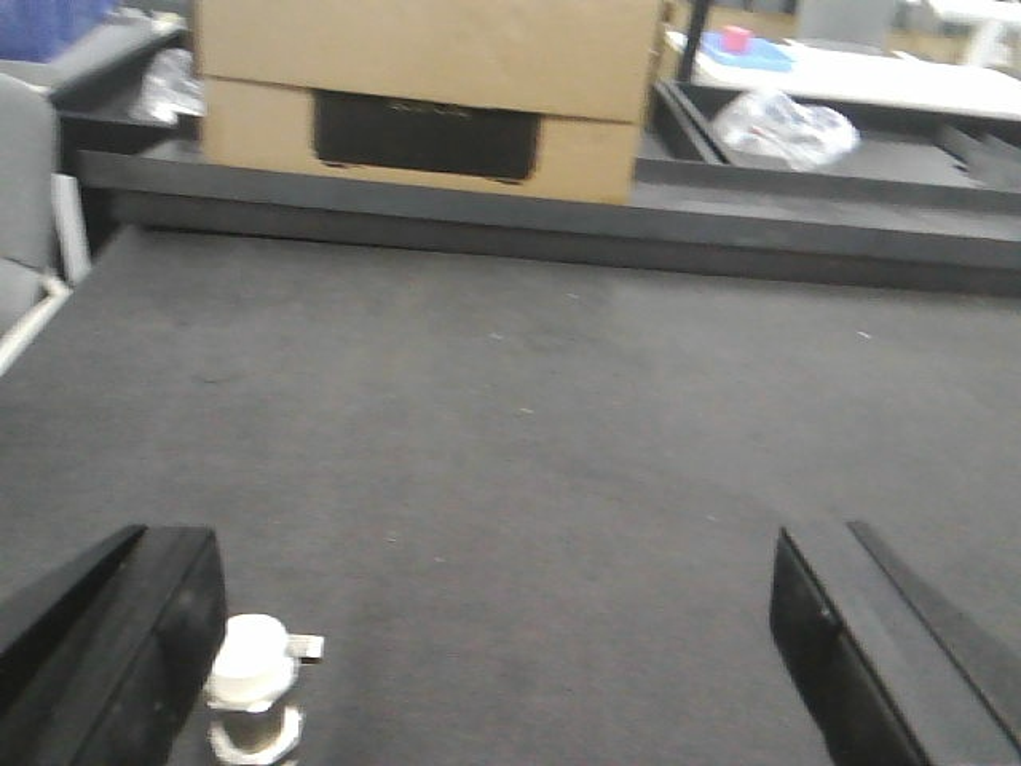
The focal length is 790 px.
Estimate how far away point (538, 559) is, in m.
0.529
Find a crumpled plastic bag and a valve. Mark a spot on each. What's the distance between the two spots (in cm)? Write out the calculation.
Crumpled plastic bag: pixel (782, 126), depth ≈ 153.1 cm
Valve: pixel (254, 694), depth ≈ 34.6 cm
Offset in the image plane ≈ 88.0 cm
Depth offset = 153.1 - 34.6 = 118.5 cm
Distance = √(offset in the image plane² + depth offset²) = √(88.0² + 118.5²) = 147.6 cm
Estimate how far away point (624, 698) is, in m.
0.452
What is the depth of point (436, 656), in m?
0.461
